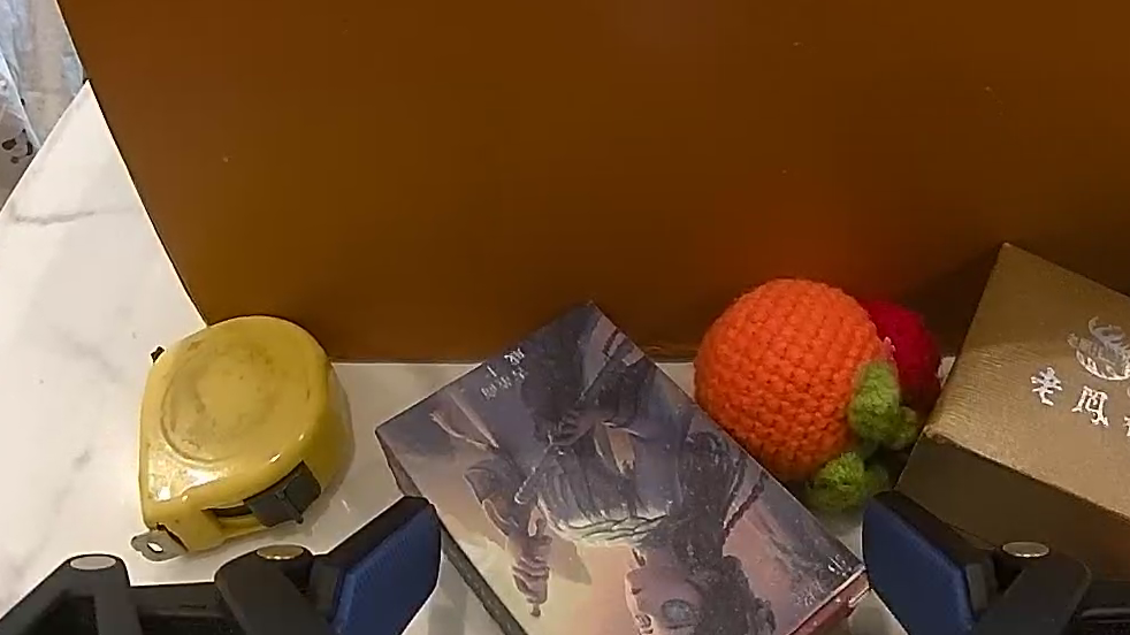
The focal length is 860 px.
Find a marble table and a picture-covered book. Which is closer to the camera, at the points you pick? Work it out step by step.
Marble table: pixel (18, 343), depth: about 21.3 cm
Picture-covered book: pixel (617, 504), depth: about 16.0 cm
Compare the depths: 16.0 < 21.3
Answer: picture-covered book
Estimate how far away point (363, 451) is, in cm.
19.3
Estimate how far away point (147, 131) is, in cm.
15.3
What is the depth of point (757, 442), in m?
0.169
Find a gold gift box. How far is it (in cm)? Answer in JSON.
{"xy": [1071, 423], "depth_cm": 14.7}
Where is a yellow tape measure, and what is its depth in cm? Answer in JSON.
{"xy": [236, 418], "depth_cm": 17.4}
